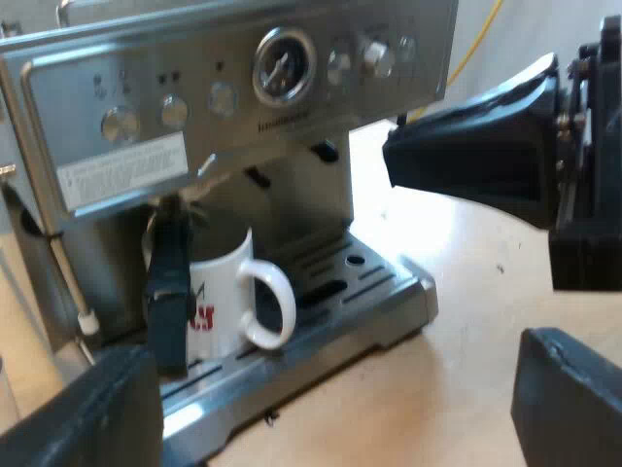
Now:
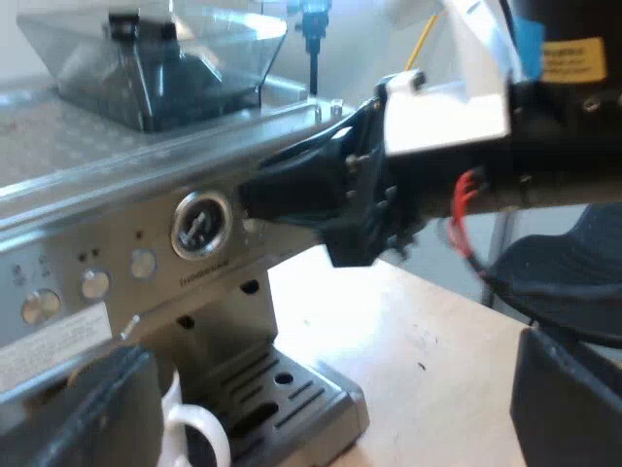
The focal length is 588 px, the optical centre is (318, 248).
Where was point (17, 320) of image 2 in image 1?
[97, 135]
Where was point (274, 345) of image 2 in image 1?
[349, 230]
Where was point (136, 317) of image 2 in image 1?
[213, 156]
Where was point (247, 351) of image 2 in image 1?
[321, 231]
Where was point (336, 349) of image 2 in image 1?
[412, 244]
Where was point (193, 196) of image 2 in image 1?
[278, 31]
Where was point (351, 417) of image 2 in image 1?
[419, 304]
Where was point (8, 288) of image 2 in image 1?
[88, 99]
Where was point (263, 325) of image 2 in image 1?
[340, 205]
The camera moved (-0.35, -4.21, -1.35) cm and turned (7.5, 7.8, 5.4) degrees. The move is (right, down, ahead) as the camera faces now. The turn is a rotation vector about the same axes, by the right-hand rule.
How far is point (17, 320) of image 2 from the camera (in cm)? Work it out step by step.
In image 1: (97, 135)
Lens distortion: small
Without the rotation = (97, 135) rotated by (-7.5, -7.8, -5.4) degrees = (-3, 235)
Parallax in y = 235 − 320 = -85 px
Pixels from centre = 235 − 248 = -13 px
Depth = (focal length × move down − pixels from centre × move ahead) / parallax = (588 × (-4.21) − (-13) × (-1.35)) / (-85) = (-2475.48 − 17.55) / (-85) = -2493.03 / (-85) = 29.3 cm
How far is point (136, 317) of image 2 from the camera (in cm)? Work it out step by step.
In image 1: (213, 156)
Lens distortion: small
Without the rotation = (213, 156) rotated by (-7.5, -7.8, -5.4) degrees = (125, 246)
Parallax in y = 246 − 317 = -71 px
Pixels from centre = 246 − 248 = -2 px
Depth = (focal length × move down − pixels from centre × move ahead) / parallax = (588 × (-4.21) − (-2) × (-1.35)) / (-71) = (-2475.48 − 2.7) / (-71) = -2478.18 / (-71) = 34.9 cm
